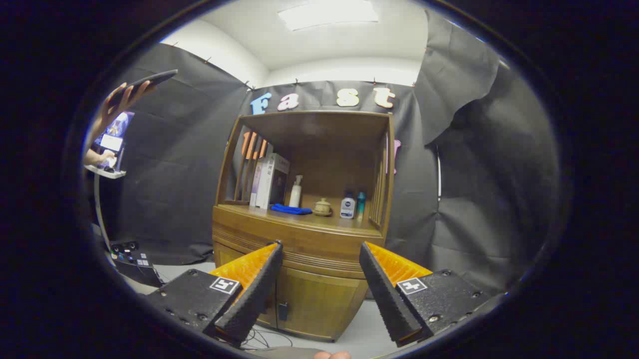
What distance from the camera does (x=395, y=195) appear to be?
3.031ft

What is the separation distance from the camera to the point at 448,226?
0.660 metres

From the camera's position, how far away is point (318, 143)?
726mm

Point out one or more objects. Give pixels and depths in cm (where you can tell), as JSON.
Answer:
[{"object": "counter", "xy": [319, 223]}, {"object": "wooden cabinet", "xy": [304, 279], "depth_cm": 36.5}]

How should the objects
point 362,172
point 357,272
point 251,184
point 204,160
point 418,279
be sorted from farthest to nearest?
1. point 204,160
2. point 362,172
3. point 251,184
4. point 357,272
5. point 418,279

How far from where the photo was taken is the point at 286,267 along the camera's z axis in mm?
378

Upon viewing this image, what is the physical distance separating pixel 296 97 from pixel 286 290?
5.095 ft

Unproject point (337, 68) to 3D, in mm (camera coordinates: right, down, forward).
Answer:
(152, -1525, 1397)

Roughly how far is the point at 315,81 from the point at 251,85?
823 millimetres

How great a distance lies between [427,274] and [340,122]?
1.782 feet

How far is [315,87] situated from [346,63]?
2.442ft

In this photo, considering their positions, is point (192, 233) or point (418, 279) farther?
point (192, 233)

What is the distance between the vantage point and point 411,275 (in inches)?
3.00

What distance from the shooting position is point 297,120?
1.788ft

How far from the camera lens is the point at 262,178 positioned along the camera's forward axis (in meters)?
0.655

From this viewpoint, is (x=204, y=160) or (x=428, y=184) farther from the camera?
(x=204, y=160)

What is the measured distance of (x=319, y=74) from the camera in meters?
1.430

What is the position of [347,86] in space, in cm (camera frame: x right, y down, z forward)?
(20.9, -98.1, 117.2)
